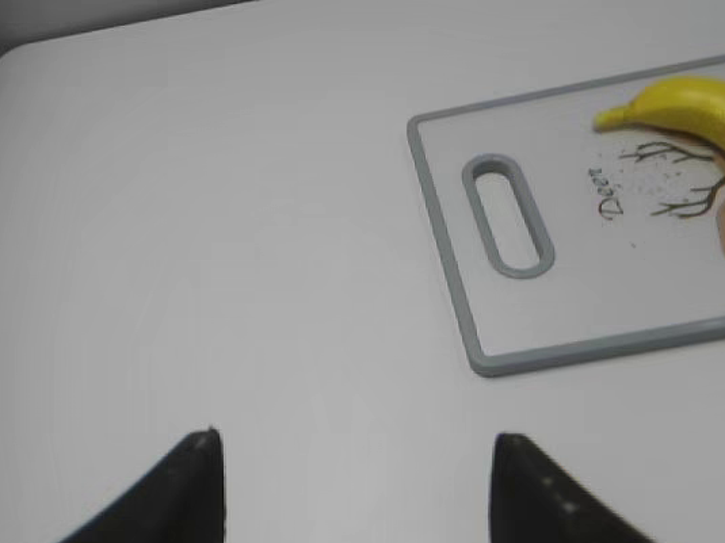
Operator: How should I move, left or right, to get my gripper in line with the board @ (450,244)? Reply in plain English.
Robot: Measured against the claw, the board @ (450,244) lies right.
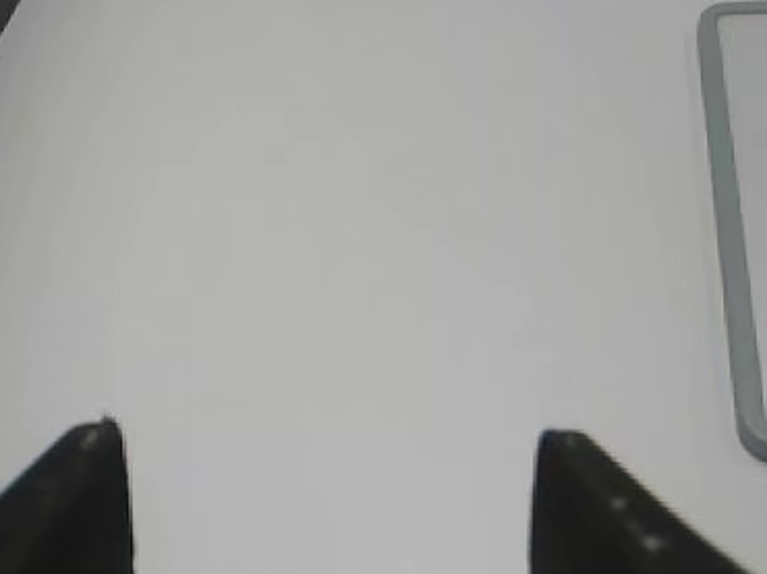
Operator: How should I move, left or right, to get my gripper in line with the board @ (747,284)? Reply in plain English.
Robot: Measured against the claw, the board @ (747,284) lies right.
